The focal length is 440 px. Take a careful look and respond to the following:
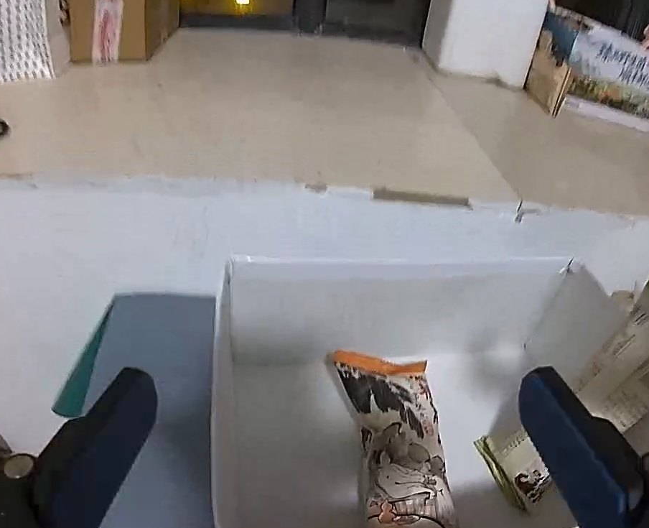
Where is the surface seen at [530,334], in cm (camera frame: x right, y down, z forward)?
(19.2, 6.8, 37.9)

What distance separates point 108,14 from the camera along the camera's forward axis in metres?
0.488

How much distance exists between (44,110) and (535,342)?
1.882 ft

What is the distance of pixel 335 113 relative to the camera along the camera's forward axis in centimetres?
45.9

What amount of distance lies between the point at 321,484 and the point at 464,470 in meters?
0.108

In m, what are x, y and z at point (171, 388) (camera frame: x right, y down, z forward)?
(-0.123, 0.101, 0.331)

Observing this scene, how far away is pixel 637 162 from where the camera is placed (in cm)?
51.2

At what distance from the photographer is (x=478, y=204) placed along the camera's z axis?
36.5cm

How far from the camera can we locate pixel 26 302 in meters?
0.407

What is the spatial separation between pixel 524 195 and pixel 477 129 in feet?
0.460

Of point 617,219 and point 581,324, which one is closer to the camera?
point 581,324

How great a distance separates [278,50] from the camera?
631 mm

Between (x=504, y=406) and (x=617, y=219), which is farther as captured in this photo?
(x=617, y=219)

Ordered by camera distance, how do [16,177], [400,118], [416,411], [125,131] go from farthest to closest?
[400,118] > [125,131] > [16,177] > [416,411]

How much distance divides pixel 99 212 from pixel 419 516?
0.334m

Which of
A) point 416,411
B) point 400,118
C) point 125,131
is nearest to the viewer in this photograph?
point 416,411

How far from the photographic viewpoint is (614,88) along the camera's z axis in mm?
584

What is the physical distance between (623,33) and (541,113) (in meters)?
0.477

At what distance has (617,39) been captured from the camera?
0.524 meters

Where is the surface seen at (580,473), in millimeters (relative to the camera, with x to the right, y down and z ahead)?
(52, 44, 72)

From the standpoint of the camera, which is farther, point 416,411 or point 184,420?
point 184,420

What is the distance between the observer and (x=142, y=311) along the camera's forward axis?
0.388 m

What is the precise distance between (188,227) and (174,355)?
4.32 inches
